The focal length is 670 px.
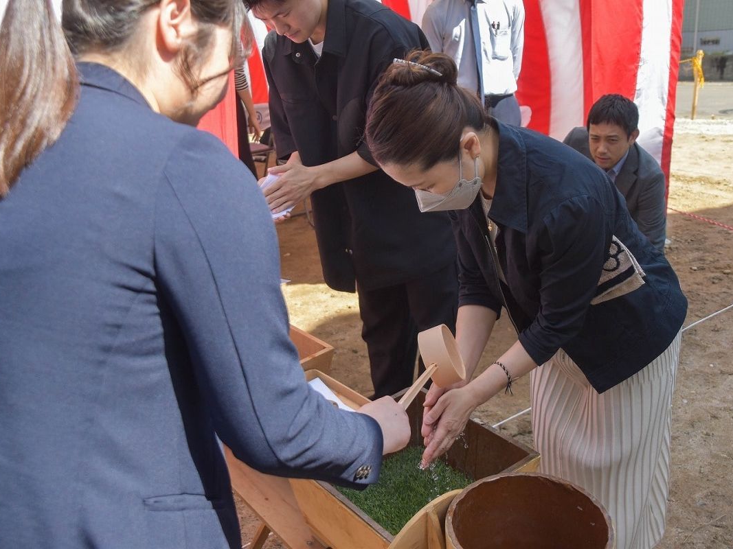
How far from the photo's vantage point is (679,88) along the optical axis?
16.2m

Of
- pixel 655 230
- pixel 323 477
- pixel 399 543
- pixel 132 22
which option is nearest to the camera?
pixel 132 22

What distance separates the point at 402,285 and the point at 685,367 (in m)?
1.74

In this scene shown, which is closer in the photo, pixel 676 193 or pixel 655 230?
pixel 655 230

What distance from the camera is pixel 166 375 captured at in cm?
80

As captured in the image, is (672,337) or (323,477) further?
(672,337)

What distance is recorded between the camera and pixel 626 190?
3176 millimetres

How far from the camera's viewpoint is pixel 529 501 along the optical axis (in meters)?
1.35

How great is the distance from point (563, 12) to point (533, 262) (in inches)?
130

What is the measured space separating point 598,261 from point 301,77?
4.27ft

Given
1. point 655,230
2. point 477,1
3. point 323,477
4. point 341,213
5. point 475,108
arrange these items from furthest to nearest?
point 477,1, point 655,230, point 341,213, point 475,108, point 323,477

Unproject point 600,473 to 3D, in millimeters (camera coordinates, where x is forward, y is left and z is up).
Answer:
(1731, -605, -515)

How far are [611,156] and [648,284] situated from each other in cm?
163

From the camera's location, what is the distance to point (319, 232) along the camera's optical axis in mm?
2477

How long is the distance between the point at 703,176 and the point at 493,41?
4475 mm

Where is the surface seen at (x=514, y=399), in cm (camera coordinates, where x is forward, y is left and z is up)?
(316, -70, -59)

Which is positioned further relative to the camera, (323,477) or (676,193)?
(676,193)

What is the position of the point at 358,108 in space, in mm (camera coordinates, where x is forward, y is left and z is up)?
(2164, 24, 535)

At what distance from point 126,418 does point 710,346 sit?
3.48 m

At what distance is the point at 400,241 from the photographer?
7.56 feet

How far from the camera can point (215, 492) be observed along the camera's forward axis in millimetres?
894

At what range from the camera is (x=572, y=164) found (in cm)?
145

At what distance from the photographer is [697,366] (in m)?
3.35
